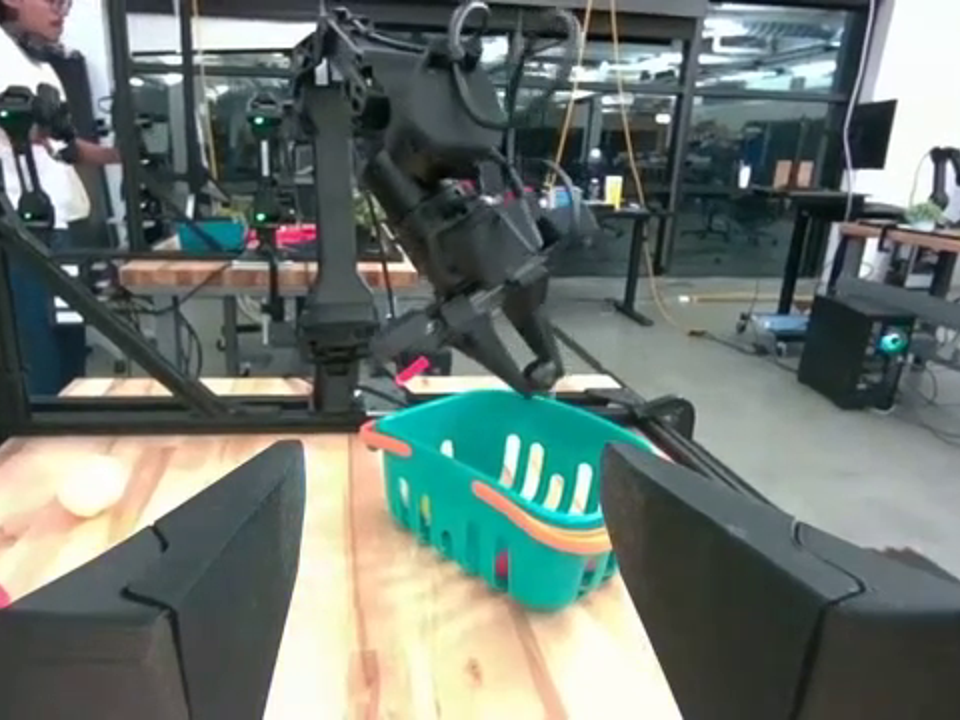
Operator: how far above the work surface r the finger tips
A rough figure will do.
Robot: 28 cm
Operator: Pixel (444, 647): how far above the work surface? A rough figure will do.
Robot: 0 cm
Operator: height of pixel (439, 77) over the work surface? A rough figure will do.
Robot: 36 cm
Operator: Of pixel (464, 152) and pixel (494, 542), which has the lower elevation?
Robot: Pixel (494, 542)
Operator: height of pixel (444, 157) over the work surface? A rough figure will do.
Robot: 31 cm
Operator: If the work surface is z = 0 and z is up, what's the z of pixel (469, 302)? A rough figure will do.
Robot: 21 cm
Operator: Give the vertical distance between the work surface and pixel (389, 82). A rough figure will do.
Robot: 36 cm
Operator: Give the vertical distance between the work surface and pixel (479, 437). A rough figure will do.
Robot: 4 cm
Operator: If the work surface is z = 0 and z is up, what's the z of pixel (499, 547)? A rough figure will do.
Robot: 5 cm
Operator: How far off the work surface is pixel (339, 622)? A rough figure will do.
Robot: 0 cm
